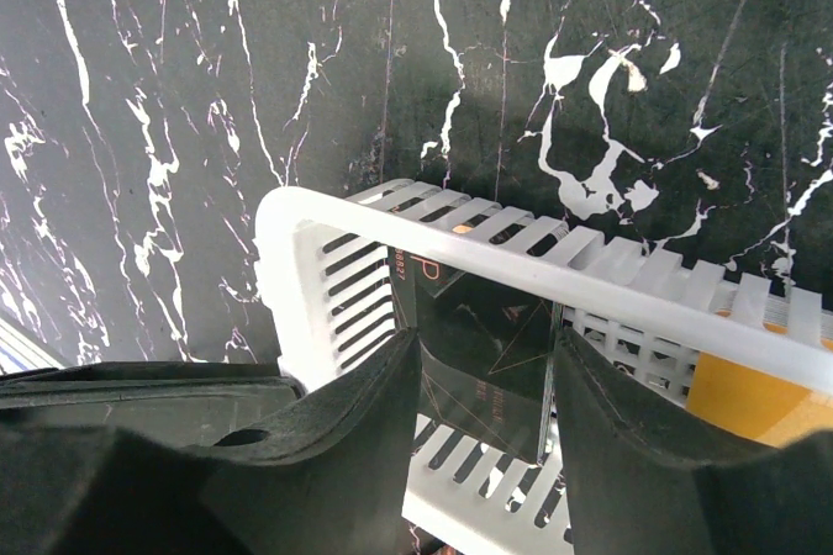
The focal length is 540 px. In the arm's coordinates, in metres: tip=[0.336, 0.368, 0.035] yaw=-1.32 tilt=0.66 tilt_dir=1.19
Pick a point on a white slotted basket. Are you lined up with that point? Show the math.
White slotted basket: pixel (659, 311)
Spot straight below the gripper: (493, 327)
Gap right in the picture ≈ 0.050 m
Gap up in the picture ≈ 0.038 m
Picture right, in the arm's axes = (cos(yaw), sin(yaw)) = (cos(-1.32), sin(-1.32)) = (0.248, -0.969)
Picture up, in the arm's axes = (-sin(yaw), cos(yaw)) = (0.969, 0.248)
Move = gap right × picture right + gap up × picture up = 0.050 × (0.248, -0.969) + 0.038 × (0.969, 0.248) = (0.049, -0.039) m
Goal = tip + move = (0.336, 0.368) + (0.049, -0.039) = (0.385, 0.329) m
Distance to move = √(0.049² + (-0.039)²) = 0.063 m
Lined up (within 0.02 m)? 0.063 ≥ 0.02, so no
